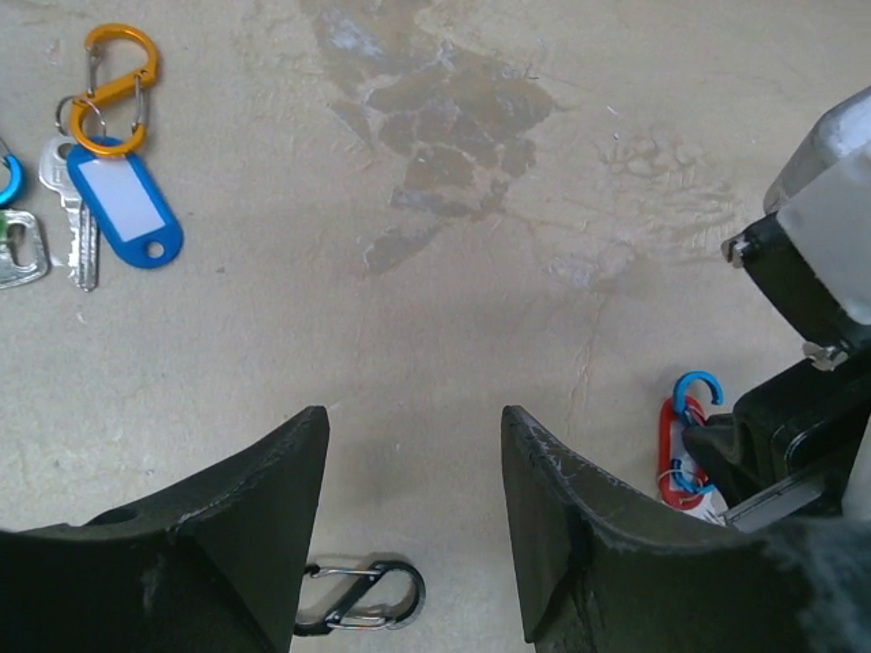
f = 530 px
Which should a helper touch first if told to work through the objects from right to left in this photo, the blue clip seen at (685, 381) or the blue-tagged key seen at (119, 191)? The blue clip.
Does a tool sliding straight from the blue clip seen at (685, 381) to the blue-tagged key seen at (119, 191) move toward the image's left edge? Yes.
